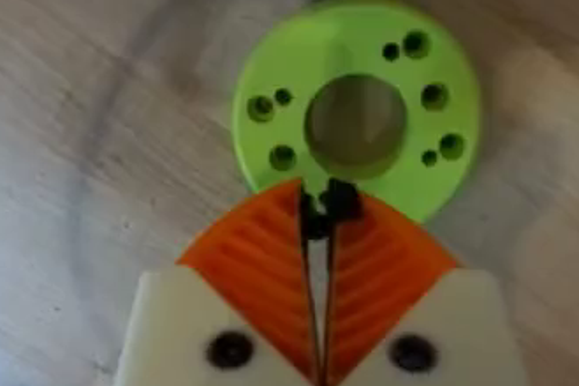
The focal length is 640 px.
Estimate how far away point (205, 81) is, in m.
0.25
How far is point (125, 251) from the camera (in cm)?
26.5
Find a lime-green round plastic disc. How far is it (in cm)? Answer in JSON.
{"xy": [349, 37], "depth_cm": 22.4}
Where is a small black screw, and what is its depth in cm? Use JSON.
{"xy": [233, 346], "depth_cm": 15.5}
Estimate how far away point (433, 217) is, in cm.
26.2
